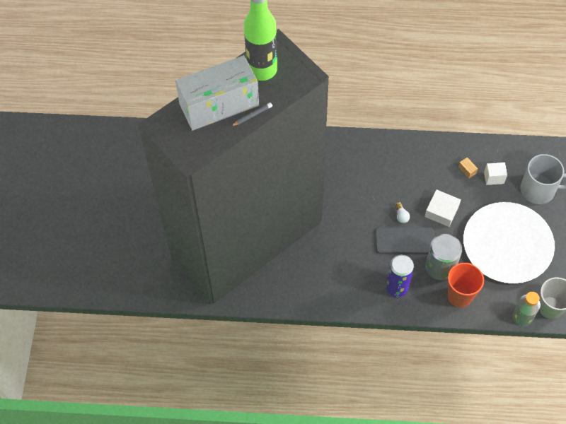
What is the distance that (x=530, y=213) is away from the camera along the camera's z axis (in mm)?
2531

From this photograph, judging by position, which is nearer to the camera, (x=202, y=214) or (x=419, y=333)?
(x=202, y=214)

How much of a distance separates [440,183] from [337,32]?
4.775 feet

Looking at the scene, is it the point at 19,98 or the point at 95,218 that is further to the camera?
the point at 19,98

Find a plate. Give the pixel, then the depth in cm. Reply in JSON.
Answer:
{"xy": [509, 242], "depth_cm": 251.3}

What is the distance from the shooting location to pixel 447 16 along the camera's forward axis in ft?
12.911

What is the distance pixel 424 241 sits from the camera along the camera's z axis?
2.512 metres

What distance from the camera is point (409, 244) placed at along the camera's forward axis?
2.509 metres

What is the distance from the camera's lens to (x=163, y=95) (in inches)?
148.76

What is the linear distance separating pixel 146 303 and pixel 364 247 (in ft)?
1.789

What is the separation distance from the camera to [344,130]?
2.675 m

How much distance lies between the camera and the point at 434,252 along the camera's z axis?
2385 mm

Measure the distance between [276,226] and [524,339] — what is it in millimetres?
1292

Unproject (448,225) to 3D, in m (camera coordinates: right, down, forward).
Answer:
(0.409, 0.032, 2.531)

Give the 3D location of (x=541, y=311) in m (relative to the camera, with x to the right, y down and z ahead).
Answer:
(0.609, 0.236, 2.417)

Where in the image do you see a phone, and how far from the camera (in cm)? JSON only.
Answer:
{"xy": [403, 240], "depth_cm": 251.4}

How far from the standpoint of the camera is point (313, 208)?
2443 mm

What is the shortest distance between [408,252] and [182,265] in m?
0.549

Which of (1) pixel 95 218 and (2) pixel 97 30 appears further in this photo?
(2) pixel 97 30
